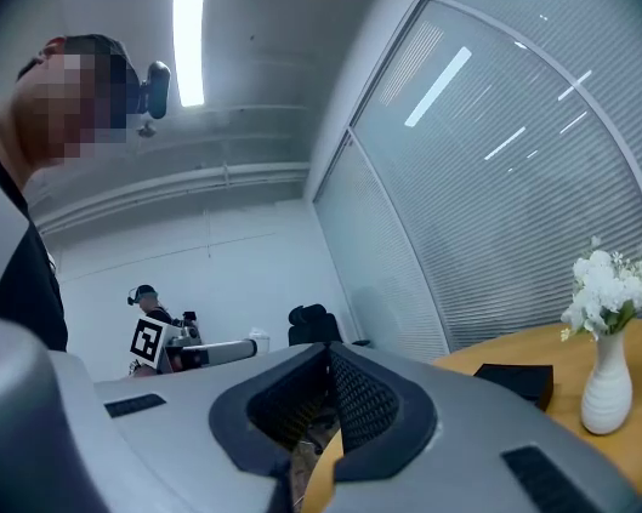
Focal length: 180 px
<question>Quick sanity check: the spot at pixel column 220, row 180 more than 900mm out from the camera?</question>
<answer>yes</answer>
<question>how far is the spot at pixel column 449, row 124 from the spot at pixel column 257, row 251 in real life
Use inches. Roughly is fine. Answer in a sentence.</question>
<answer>As the crow flies, the spot at pixel column 257, row 251 to the spot at pixel column 449, row 124 is 84in.</answer>
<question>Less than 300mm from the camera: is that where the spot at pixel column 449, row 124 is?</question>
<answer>no</answer>
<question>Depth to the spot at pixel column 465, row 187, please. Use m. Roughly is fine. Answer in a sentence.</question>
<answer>The range from the camera to the spot at pixel column 465, row 187 is 0.69m.</answer>
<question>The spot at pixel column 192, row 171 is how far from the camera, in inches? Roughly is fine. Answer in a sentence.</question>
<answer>The distance from the camera to the spot at pixel column 192, row 171 is 66in.</answer>
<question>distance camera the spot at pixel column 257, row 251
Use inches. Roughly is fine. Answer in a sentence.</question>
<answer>Along the camera's viewing axis, the spot at pixel column 257, row 251 is 85in out.</answer>
